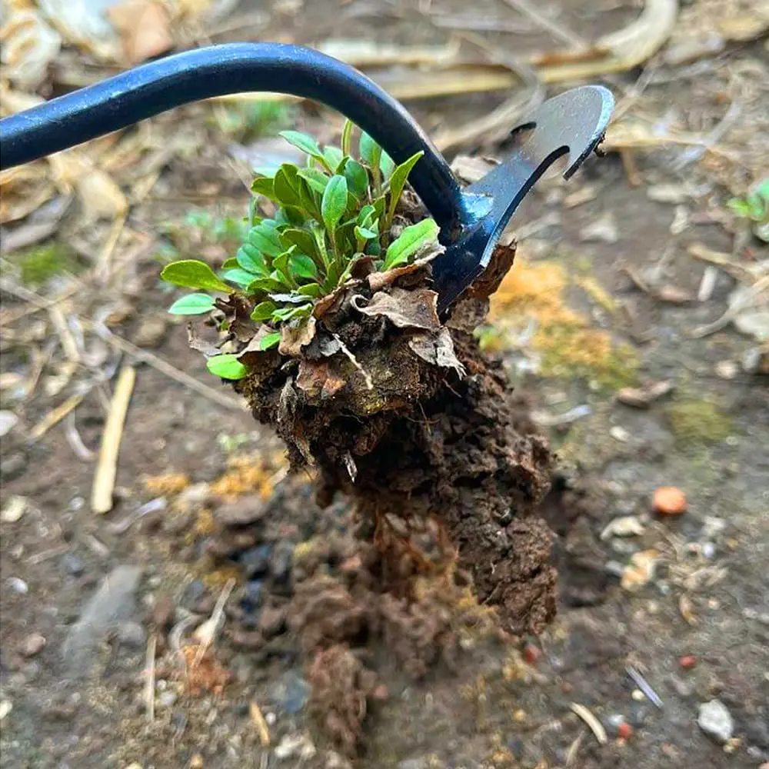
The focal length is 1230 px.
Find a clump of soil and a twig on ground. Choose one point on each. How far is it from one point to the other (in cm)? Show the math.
Clump of soil: pixel (404, 477), depth ≈ 33.4 cm
Twig on ground: pixel (167, 368), depth ≈ 47.3 cm
Offset in the image plane ≈ 9.4 cm
Depth offset = 47.3 − 33.4 = 13.9 cm
Straight-line distance = √(offset in the image plane² + depth offset²) = √(9.4² + 13.9²) = 16.8 cm
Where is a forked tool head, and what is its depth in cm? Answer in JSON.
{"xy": [517, 178], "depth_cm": 31.9}
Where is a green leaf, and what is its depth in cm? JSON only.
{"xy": [399, 185], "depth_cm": 29.7}
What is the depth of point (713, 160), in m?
0.518
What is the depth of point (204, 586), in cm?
39.9
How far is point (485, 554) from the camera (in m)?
0.336
